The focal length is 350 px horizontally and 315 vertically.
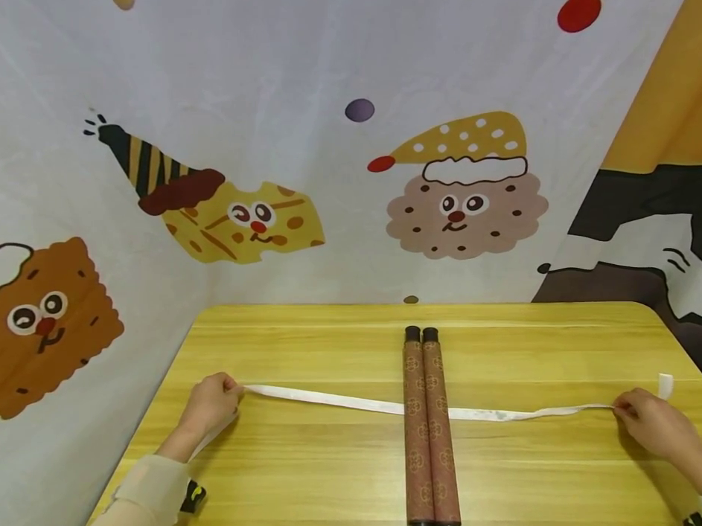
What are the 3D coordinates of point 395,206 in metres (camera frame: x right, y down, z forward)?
(0.075, -0.104, 0.575)

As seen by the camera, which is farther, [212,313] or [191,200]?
[212,313]

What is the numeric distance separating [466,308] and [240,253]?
0.494 metres

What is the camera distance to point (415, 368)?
2.043 ft

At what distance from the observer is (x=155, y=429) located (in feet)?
2.006

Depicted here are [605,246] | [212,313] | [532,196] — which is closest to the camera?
[532,196]

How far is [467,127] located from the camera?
466mm

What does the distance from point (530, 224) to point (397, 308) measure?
33.9 centimetres

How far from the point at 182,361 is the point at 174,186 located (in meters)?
0.370

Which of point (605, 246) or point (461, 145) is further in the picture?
point (605, 246)

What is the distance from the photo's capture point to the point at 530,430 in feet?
1.824

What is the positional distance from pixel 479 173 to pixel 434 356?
368 millimetres

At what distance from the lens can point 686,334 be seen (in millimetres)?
649

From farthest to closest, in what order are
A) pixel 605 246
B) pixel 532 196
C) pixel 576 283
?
1. pixel 576 283
2. pixel 605 246
3. pixel 532 196

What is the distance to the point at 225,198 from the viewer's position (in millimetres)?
587

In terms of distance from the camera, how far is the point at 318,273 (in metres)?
0.714

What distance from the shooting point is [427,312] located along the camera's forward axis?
76.2cm

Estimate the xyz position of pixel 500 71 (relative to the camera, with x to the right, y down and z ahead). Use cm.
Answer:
(18.1, -25.8, 40.6)

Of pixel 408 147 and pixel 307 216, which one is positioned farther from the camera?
pixel 307 216

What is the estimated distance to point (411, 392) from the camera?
1.946 feet

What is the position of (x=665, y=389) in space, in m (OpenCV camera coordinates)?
(0.567, 0.252, 0.575)

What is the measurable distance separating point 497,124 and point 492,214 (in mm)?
176

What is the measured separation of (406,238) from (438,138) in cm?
21.1
